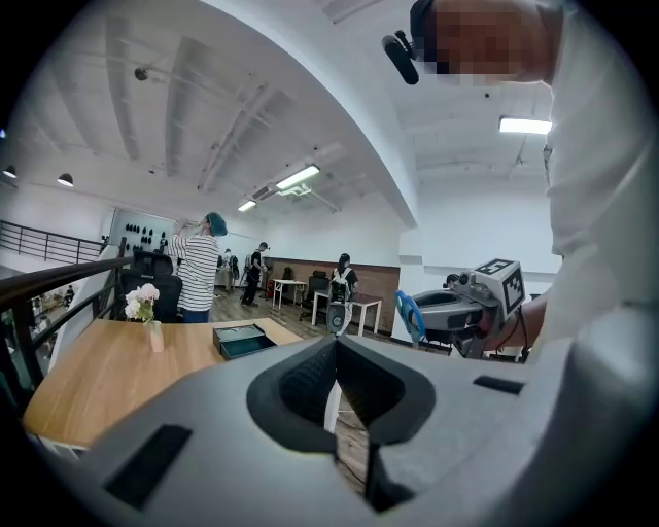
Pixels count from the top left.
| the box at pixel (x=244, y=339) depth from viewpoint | 0.7 m |
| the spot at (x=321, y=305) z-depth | 3.6 m |
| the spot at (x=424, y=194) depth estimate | 2.7 m |
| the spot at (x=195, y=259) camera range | 1.1 m |
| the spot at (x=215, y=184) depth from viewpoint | 4.2 m |
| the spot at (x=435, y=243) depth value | 2.5 m |
